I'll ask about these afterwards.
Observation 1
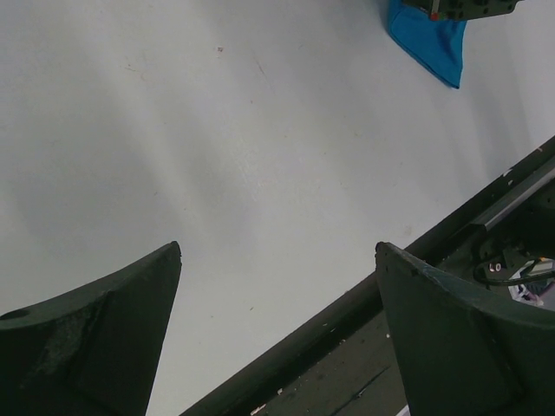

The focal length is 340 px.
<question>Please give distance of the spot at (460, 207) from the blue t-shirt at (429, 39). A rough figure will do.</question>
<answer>About 8 inches.</answer>
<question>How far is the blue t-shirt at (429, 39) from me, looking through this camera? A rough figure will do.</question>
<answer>About 14 inches.</answer>
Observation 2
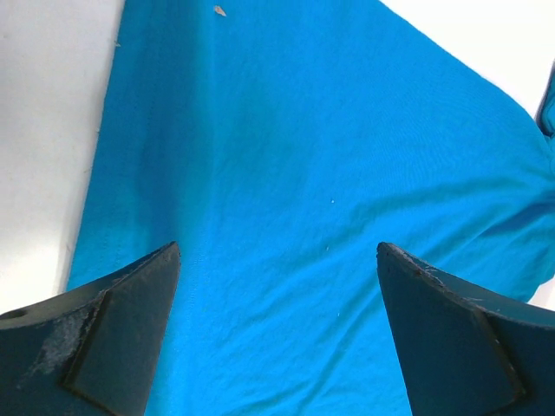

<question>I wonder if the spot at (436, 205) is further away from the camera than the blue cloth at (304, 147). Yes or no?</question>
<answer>Yes.</answer>
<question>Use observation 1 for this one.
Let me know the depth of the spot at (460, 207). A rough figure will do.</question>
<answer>About 16 inches.</answer>
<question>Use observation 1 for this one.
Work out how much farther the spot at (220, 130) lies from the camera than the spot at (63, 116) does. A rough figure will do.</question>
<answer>About 2 inches.</answer>
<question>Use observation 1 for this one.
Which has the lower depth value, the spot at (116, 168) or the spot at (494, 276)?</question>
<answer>The spot at (116, 168).</answer>
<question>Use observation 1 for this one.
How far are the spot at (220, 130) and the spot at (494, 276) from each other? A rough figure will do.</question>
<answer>About 15 inches.</answer>
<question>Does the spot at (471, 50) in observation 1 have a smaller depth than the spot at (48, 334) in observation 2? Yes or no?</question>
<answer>No.</answer>
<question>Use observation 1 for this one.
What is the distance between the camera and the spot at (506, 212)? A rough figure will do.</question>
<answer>About 17 inches.</answer>
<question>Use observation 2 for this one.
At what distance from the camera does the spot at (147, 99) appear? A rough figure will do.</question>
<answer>About 6 inches.</answer>
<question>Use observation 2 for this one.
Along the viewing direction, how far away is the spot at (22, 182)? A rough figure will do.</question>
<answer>About 5 inches.</answer>
